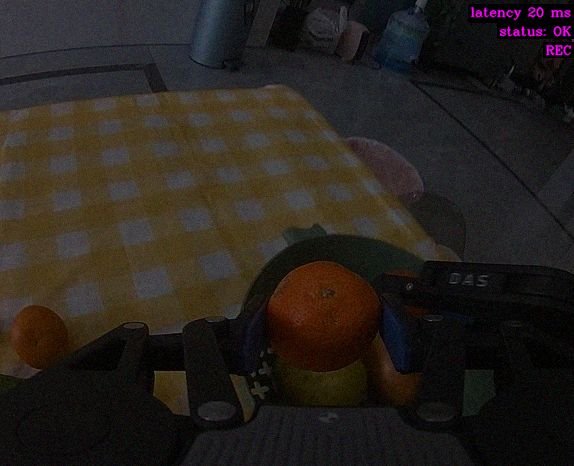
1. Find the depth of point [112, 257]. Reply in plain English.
I'd say 30.0cm.
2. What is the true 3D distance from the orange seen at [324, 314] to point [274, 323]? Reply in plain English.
Close to 2.0cm.
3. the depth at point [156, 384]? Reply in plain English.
24.2cm.
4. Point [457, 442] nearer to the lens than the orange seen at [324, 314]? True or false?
true
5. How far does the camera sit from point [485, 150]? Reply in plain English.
The camera is 181.4cm from point [485, 150].
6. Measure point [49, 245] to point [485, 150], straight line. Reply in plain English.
Close to 206.2cm.
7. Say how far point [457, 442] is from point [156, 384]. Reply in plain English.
Approximately 24.0cm.
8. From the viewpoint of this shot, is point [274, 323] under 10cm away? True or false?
false
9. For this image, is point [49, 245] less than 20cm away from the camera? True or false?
false
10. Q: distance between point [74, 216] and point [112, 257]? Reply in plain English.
Somewhere around 6.2cm.
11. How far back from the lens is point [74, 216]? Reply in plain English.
Looks like 31.1cm.
